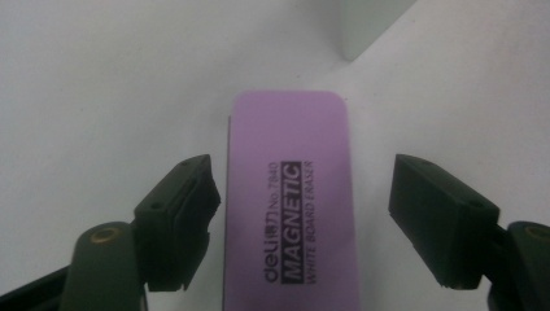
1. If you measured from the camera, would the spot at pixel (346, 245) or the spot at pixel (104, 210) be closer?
The spot at pixel (346, 245)
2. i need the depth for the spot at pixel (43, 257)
~13.3cm
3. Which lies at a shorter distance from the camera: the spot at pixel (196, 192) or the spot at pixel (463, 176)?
The spot at pixel (196, 192)
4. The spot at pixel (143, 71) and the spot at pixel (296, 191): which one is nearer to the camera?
The spot at pixel (296, 191)
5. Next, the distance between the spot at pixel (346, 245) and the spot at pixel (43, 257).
~14.1cm
